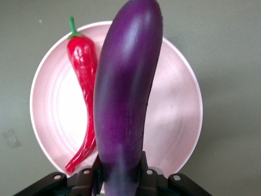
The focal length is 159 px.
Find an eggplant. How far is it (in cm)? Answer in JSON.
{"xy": [124, 94], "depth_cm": 8.2}
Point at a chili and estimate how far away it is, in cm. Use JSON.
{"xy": [84, 82], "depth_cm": 17.5}
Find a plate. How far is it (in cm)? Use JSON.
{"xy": [179, 118], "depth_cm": 17.7}
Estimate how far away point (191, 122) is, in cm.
17.0
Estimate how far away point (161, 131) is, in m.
0.19
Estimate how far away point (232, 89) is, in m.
0.18
